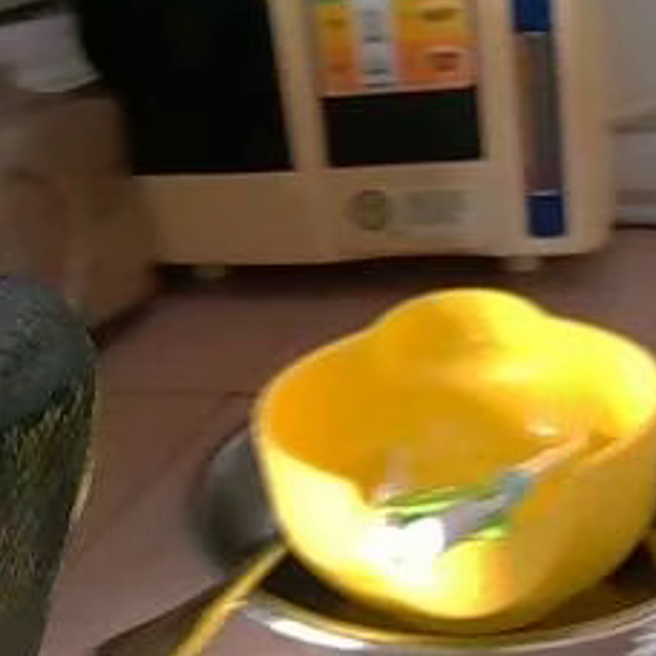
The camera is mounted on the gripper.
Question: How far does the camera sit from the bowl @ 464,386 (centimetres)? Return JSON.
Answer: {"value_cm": 36.2}

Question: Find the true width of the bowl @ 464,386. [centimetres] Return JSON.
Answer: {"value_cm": 10.8}

